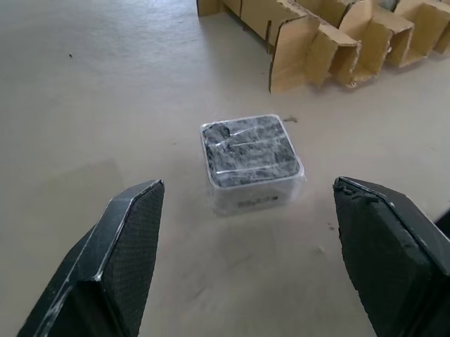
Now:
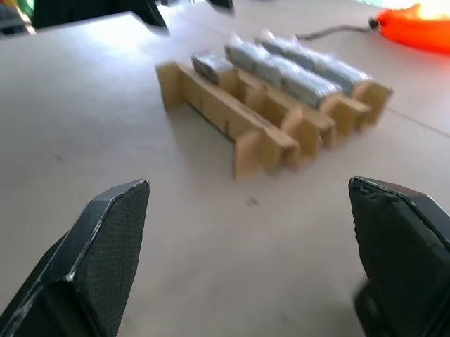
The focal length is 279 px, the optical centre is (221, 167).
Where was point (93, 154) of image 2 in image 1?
[109, 54]
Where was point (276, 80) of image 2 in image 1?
out of view
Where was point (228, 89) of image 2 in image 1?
out of view
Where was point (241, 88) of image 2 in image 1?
out of view
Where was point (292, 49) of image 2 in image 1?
out of view
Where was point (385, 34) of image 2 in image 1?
out of view
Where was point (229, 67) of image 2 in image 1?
out of view
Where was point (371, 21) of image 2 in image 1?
out of view
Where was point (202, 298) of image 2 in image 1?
[213, 212]
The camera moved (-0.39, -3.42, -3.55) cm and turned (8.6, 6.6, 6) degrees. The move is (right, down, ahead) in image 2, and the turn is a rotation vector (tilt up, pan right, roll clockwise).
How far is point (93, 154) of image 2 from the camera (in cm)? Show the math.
Match in image 1: (109, 54)
Lens distortion: small
Without the rotation = (109, 54) rotated by (-8.6, -6.6, -6) degrees = (67, 109)
Disparity in y = 109 - 154 = -45 px
Pixels from centre = 109 - 167 = -58 px
Depth = (focal length × move down - pixels from centre × move ahead) / disparity = (279 × (-3.42) - (-58) × (-3.55)) / (-45) = (-954.18 - 205.9) / (-45) = -1160.08 / (-45) = 25.8 cm
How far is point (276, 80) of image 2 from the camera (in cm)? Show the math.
Match in image 1: out of view, so can't triangulate
Depth ≈ 26.2 cm
